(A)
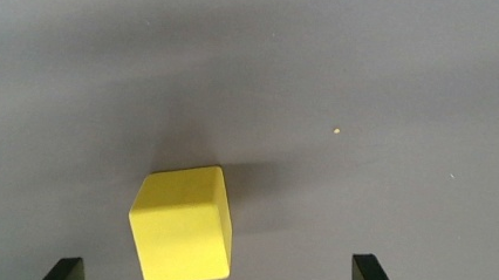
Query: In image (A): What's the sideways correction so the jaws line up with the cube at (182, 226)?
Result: 2.5 centimetres to the left.
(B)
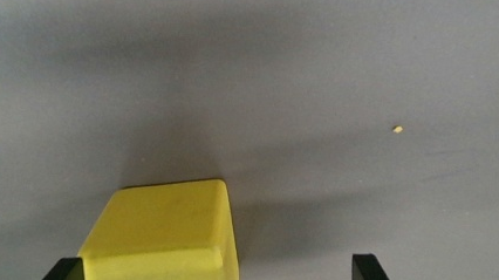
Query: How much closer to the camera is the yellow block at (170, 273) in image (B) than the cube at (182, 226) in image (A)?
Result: 9.4 centimetres.
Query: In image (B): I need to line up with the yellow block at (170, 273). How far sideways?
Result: 1.6 centimetres to the left.
